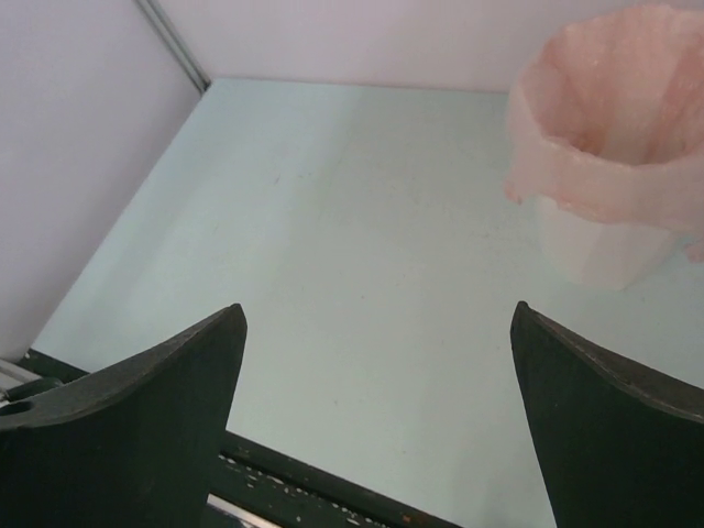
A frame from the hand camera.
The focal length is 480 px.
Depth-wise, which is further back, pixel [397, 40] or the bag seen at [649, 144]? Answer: pixel [397, 40]
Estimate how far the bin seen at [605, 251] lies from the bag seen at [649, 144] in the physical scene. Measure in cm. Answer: 15.3 centimetres
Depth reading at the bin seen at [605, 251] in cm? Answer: 51.8 centimetres
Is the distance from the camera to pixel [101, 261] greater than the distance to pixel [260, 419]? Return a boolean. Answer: true
